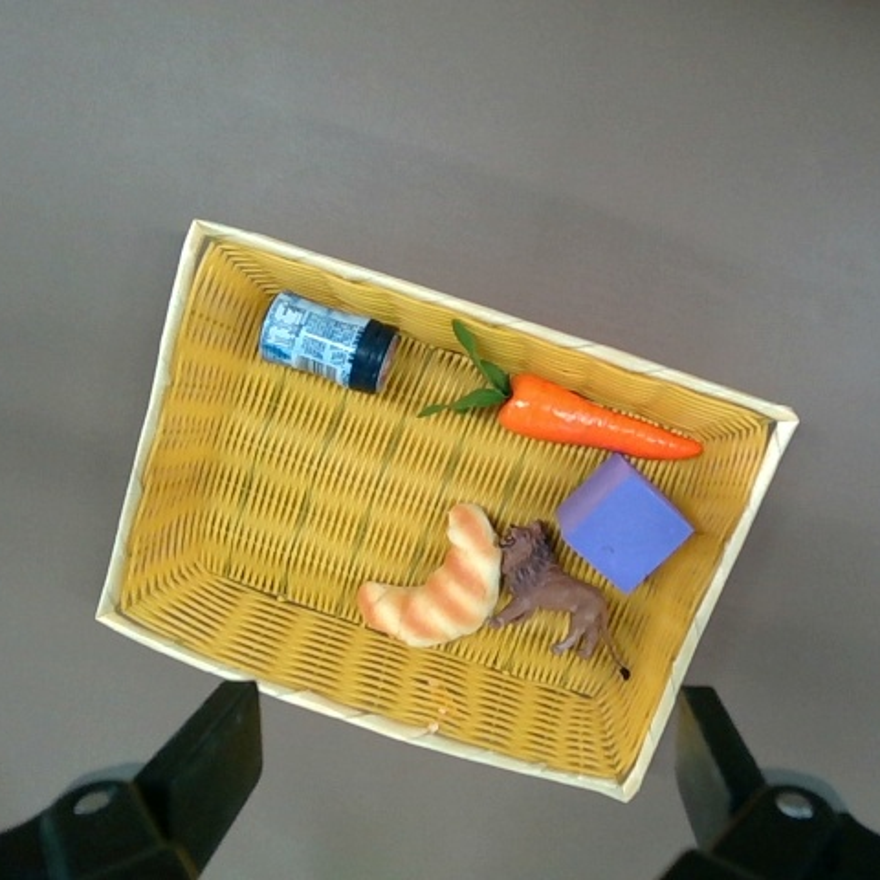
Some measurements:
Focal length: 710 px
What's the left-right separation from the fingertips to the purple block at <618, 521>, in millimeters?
right: 74 mm
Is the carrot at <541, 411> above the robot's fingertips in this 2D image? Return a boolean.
true
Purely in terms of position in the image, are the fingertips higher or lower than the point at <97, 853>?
higher
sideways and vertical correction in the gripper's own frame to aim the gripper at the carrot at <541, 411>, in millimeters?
right: 26 mm, up: 45 mm
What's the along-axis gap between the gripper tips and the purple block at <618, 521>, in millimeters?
about 285 mm
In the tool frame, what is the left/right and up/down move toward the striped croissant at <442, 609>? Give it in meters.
left: 0.042 m, down: 0.094 m
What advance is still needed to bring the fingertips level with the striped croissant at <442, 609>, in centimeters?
about 32.1 cm
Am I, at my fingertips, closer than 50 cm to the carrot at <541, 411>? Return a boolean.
true
